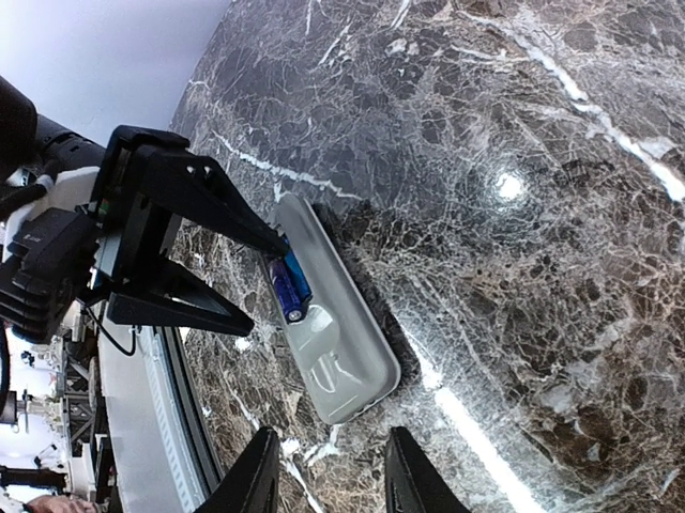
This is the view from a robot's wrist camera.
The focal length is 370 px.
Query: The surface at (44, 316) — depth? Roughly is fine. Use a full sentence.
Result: In this image, the depth of the surface at (44, 316) is roughly 10 centimeters.
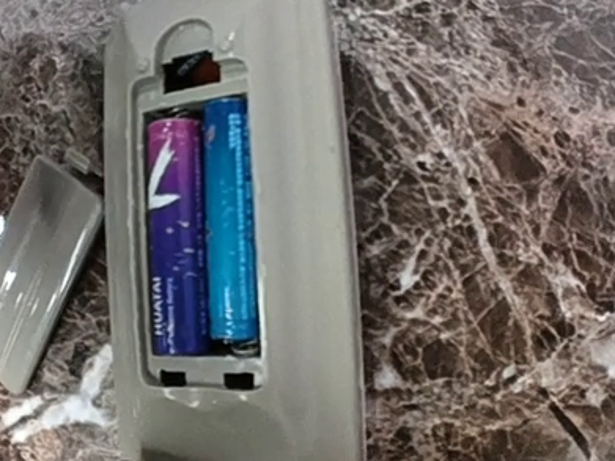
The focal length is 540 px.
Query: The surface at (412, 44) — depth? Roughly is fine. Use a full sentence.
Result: In this image, the depth of the surface at (412, 44) is roughly 11 centimeters.
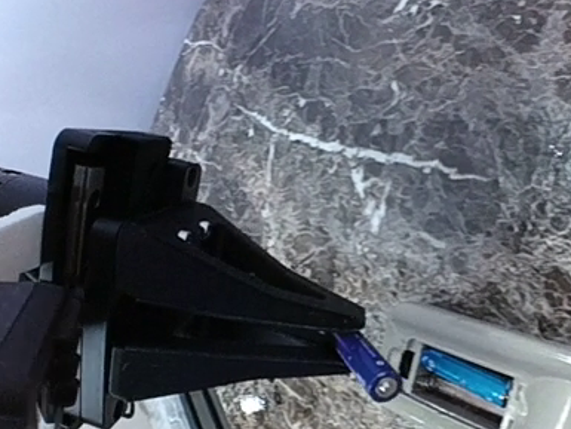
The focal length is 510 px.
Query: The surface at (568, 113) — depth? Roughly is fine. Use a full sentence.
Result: In this image, the depth of the surface at (568, 113) is roughly 18 centimeters.
